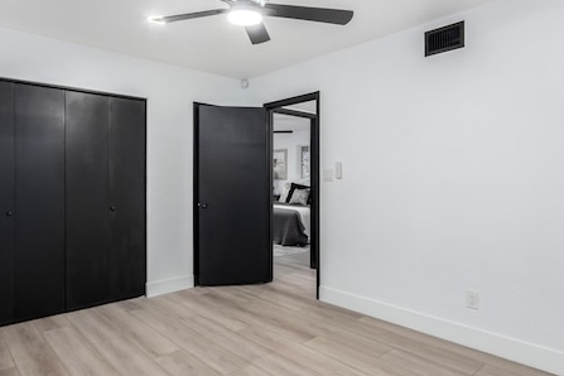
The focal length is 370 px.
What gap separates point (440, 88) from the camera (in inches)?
115

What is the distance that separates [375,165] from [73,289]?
2964mm

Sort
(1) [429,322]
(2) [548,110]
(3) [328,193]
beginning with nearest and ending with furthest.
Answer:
(2) [548,110] → (1) [429,322] → (3) [328,193]

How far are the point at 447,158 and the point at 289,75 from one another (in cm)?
200

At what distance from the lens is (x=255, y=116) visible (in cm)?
431

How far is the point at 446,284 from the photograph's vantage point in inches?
115

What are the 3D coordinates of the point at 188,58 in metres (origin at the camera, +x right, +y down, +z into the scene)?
(-0.98, -1.36, 3.81)

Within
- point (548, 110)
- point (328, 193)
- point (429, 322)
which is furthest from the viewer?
point (328, 193)

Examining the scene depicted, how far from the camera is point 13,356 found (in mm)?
2485

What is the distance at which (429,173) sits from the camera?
300 centimetres

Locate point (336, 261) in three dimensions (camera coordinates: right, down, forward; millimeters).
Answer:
(529, 725, 3675)

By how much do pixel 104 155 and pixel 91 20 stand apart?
1217 millimetres

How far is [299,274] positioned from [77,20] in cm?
358

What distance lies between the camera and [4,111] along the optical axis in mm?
2908

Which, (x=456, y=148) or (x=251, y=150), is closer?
(x=456, y=148)

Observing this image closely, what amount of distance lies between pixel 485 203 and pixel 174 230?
9.85ft

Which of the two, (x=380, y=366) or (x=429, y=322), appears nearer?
(x=380, y=366)

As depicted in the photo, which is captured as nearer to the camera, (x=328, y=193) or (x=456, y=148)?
(x=456, y=148)

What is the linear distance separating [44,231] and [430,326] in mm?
3326

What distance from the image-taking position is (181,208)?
413 centimetres

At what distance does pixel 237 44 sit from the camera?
340 centimetres

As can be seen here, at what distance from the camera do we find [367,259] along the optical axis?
3427 millimetres

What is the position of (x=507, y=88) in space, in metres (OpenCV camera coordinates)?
(1.56, -0.69, 2.60)
